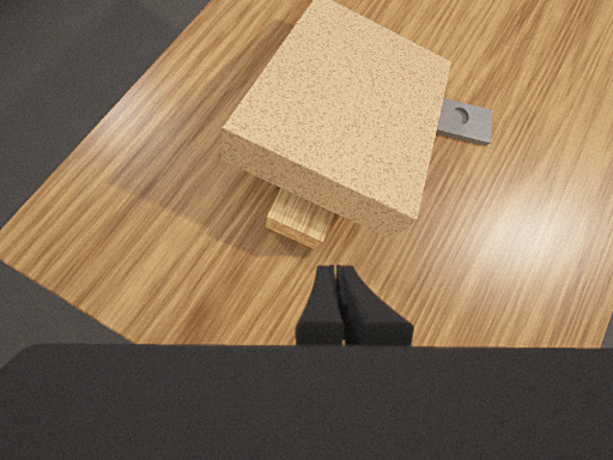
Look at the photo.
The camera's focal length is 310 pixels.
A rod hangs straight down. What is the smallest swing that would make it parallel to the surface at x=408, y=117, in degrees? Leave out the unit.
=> 75
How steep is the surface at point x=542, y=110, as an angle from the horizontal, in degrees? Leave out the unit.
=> 0
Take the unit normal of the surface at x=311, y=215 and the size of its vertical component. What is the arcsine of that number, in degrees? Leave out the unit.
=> 90
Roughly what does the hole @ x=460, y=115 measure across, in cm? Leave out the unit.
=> 2.0
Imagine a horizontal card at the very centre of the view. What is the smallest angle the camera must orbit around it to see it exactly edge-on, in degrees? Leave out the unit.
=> 76
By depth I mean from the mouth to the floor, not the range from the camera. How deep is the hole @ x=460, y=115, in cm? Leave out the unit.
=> 0.5
